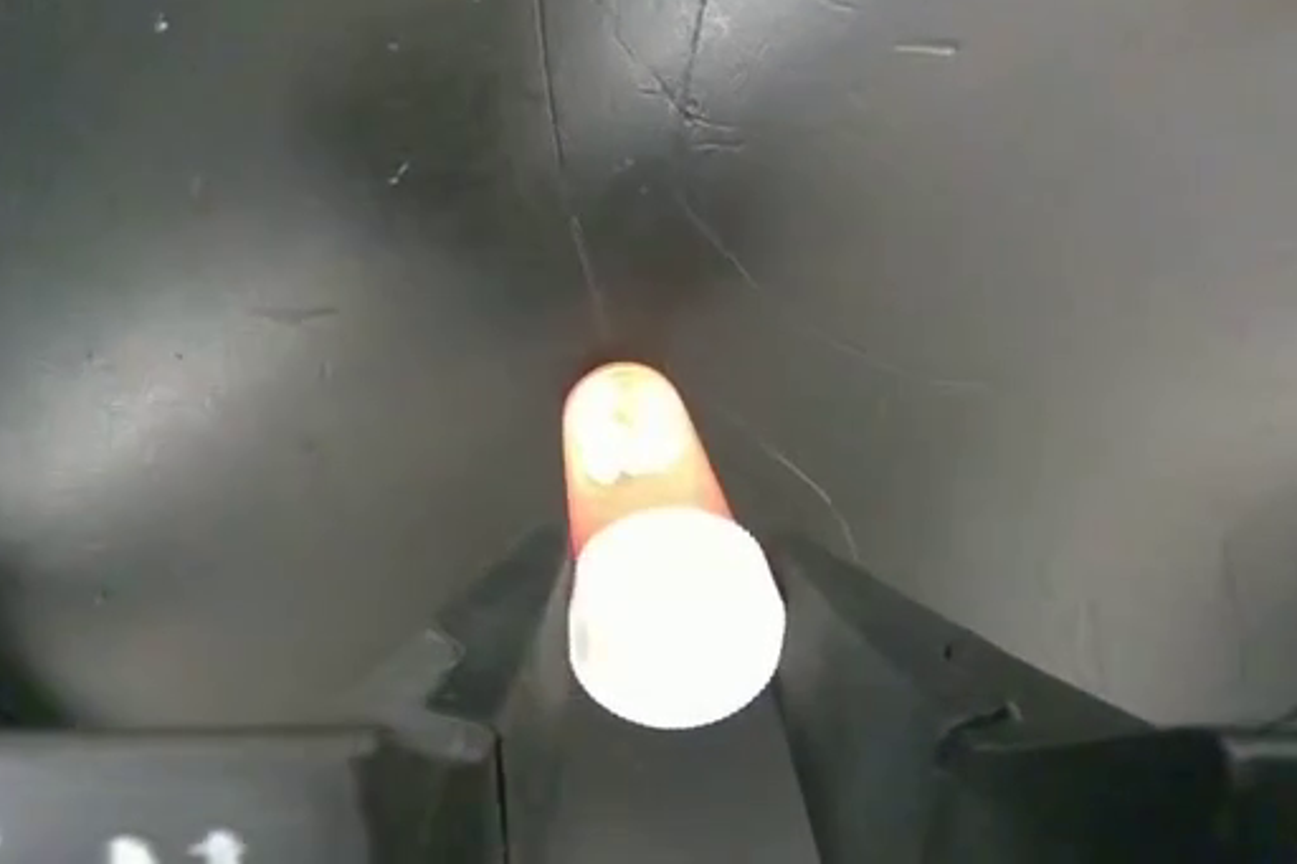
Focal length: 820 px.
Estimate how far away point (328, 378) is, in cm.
16.6
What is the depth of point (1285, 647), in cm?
22.5
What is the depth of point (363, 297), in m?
0.16
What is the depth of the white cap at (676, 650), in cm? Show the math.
Physical size ≈ 2.5 cm
Edges: (676, 508), (676, 728)
Apparent size = 728 - 508 = 220 px
Distance = focal length · physical size / apparent size = 820 · 2.5 / 220 = 9.3 cm
